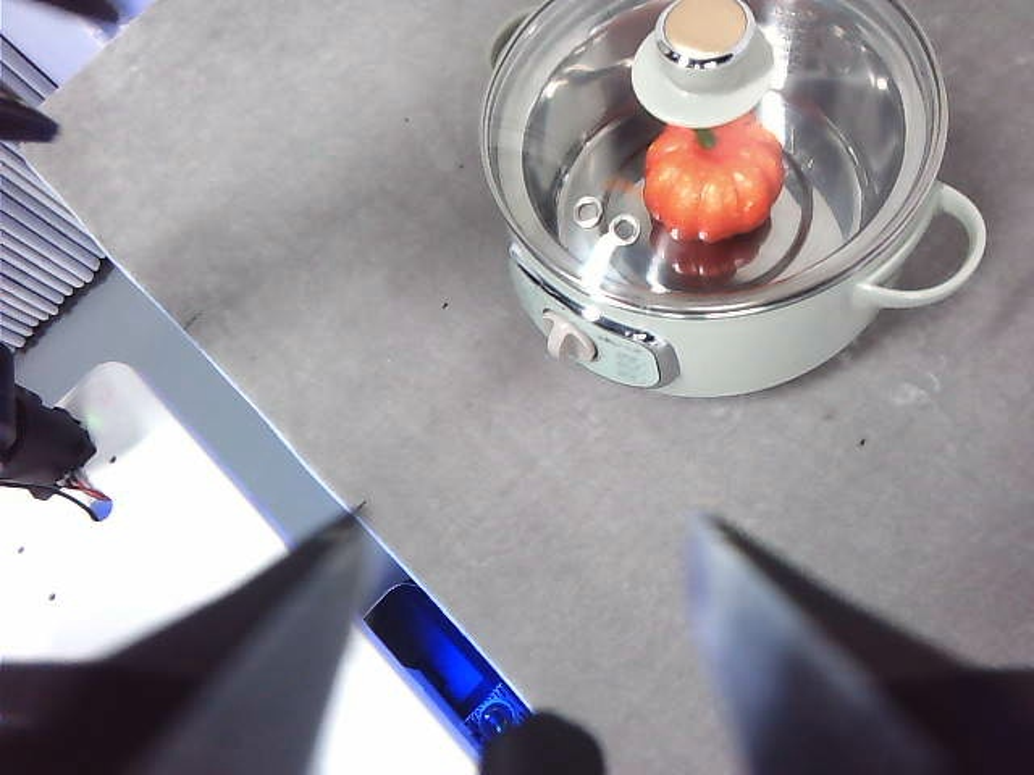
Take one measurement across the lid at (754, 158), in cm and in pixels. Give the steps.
Real size ~ 23.5 cm
Edges: (483, 158), (939, 158)
Size in pixels = 939 - 483 = 456 px
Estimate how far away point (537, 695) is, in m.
0.436
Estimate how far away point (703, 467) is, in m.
0.464
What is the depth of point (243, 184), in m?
0.623
